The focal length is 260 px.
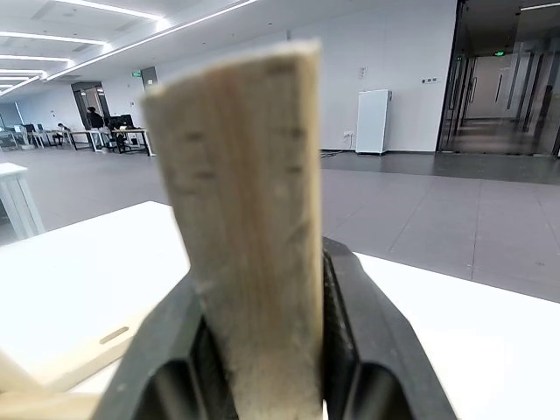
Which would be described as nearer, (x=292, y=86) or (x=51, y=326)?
(x=292, y=86)

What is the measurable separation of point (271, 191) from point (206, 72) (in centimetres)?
2.3

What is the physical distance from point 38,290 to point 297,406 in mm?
515

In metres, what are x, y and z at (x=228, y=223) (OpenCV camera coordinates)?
(-0.010, 0.000, 0.053)

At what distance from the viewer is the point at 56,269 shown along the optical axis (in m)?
0.464

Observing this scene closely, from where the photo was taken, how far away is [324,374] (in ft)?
0.207

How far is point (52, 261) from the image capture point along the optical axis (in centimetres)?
49.4

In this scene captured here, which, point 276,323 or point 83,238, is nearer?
point 276,323

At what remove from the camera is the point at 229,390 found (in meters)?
0.064

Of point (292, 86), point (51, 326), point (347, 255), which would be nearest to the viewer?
point (292, 86)

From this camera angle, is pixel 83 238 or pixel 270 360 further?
pixel 83 238

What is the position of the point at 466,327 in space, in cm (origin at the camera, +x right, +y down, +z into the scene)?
(20.9, 11.4, 29.5)

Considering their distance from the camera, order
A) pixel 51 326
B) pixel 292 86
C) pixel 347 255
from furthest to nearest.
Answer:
pixel 51 326, pixel 347 255, pixel 292 86

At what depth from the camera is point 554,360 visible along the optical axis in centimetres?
24.9

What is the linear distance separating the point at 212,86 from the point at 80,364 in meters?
0.326

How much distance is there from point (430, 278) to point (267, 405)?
38.4 cm

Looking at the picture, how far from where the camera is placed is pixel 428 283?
1.212 feet

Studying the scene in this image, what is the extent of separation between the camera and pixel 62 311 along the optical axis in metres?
0.363

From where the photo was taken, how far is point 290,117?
48 millimetres

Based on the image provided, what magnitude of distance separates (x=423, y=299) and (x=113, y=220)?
68.3 cm

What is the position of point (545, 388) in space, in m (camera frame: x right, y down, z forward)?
(0.234, 0.144, 0.226)

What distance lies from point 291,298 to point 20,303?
512 mm

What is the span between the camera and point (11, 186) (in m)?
1.107
